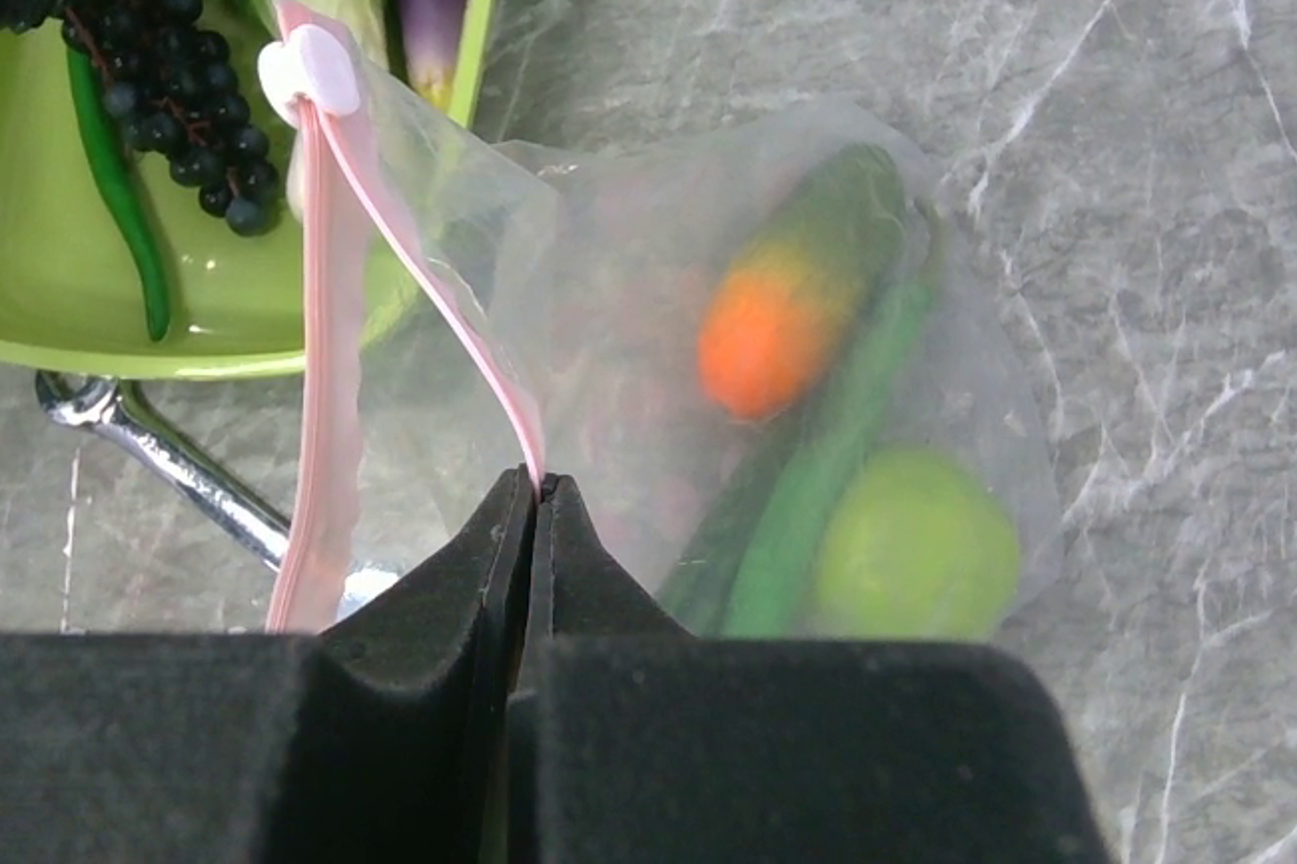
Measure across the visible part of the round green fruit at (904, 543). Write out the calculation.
Physical size ≈ 8.1 cm
Edges: (822, 542), (1019, 546)
Apparent size = √((1019 − 822)² + (546 − 542)²) = 197 px
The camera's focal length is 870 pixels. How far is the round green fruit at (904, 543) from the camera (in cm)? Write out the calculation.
Depth = focal length × physical size / apparent size = 870 × 8.1 / 197 = 35.8 cm
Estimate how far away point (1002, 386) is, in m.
0.37
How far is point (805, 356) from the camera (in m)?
0.38
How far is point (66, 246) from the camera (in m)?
0.42
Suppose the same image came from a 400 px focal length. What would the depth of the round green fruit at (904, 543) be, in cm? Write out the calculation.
Depth = focal length × physical size / apparent size = 400 × 8.1 / 197 = 16.4 cm
